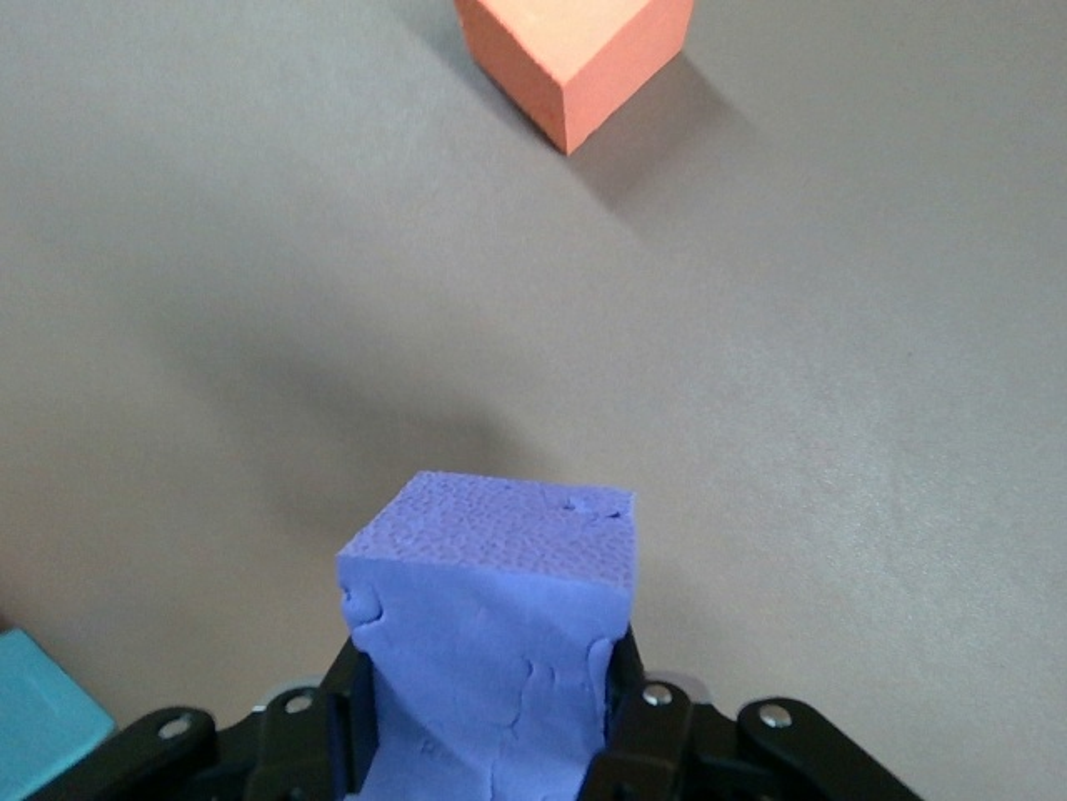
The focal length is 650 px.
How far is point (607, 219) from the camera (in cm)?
25.9
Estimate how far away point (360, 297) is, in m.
0.267
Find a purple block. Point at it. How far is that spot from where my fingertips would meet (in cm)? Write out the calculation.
Where the fingertips would meet: pixel (495, 638), depth: about 16.4 cm
Purple block: pixel (487, 588), depth: about 12.4 cm
Forward = object depth - fingertip depth = 12.4 - 16.4 = -4.0 cm
Right of the fingertips: about 0.1 cm
Down from the fingertips: about -2.4 cm
Straight-line distance = sqrt(forward^2 + right^2 + down^2) = sqrt((-4.0)^2 + 0.1^2 + (-2.4)^2) = 4.7 cm
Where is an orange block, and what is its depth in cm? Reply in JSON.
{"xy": [569, 59], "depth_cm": 20.1}
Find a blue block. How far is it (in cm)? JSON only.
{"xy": [54, 725], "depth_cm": 26.1}
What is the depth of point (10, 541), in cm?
28.2
